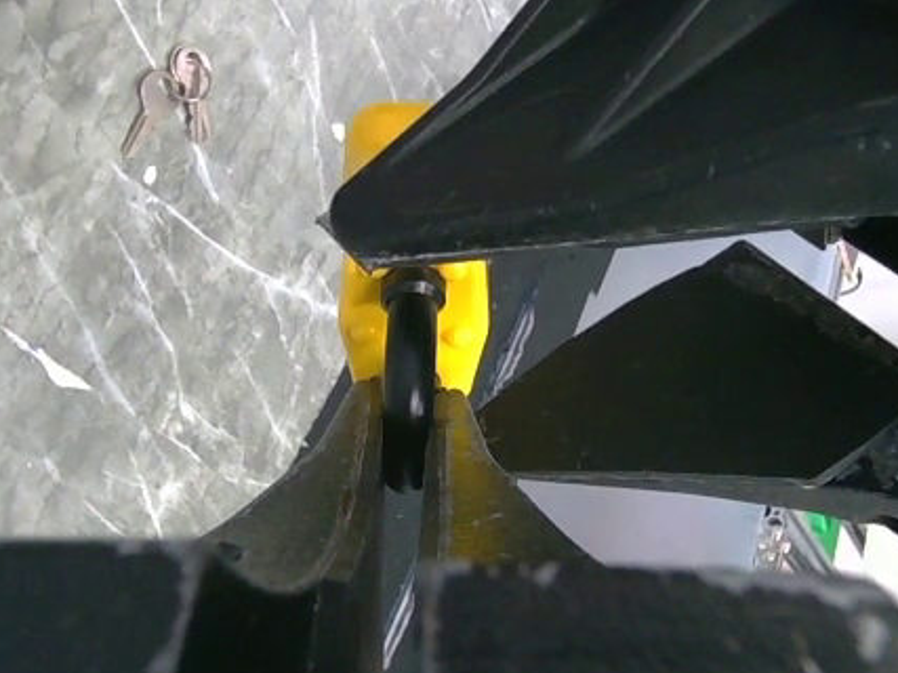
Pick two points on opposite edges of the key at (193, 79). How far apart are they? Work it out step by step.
Actual size: about 4.0 cm
Edges: (184, 44), (209, 138)
Size in pixels = sqrt((209 - 184)^2 + (138 - 44)^2) = 97 px
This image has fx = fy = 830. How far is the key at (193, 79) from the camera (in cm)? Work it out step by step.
Distance = focal length * actual size / size in pixels = 830 * 4.0 / 97 = 34.2 cm
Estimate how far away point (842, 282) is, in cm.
102.6
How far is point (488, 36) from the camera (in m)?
0.50
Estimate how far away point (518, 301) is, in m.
0.52
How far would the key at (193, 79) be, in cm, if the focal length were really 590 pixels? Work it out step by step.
Distance = focal length * actual size / size in pixels = 590 * 4.0 / 97 = 24.3 cm
